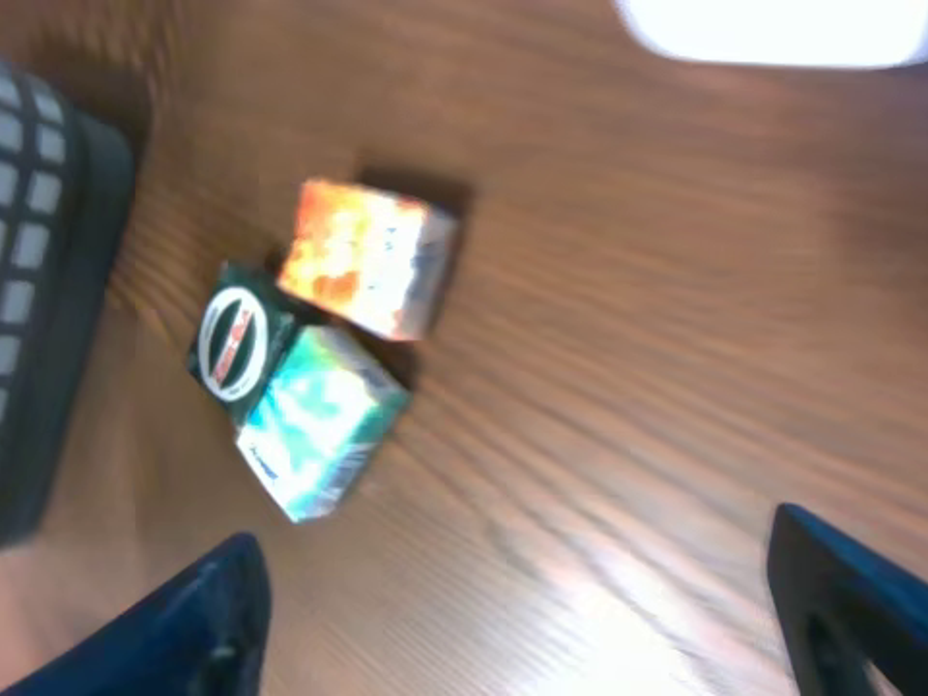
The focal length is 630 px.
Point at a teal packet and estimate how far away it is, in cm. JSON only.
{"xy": [333, 403], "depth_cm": 26.4}
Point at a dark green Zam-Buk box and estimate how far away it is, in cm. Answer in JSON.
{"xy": [246, 331], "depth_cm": 30.1}
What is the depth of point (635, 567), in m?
0.221
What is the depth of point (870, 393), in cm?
18.6
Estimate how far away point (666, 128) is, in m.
0.223
